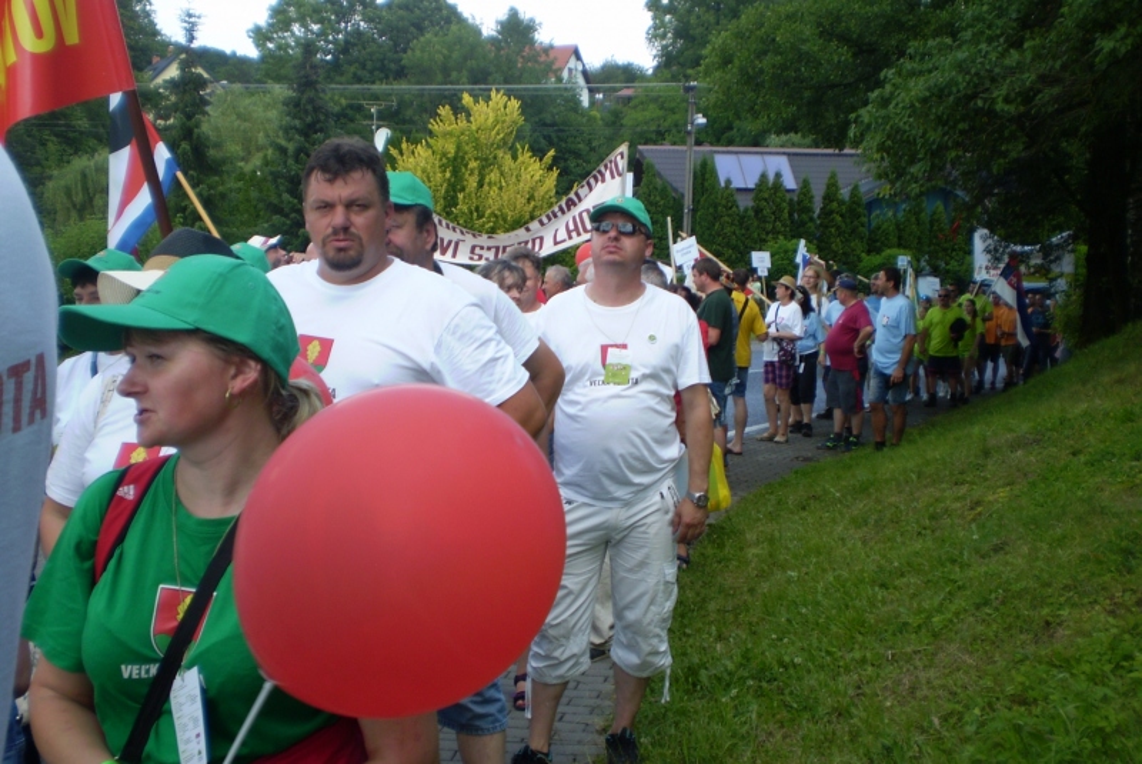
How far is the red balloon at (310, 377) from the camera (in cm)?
254.8
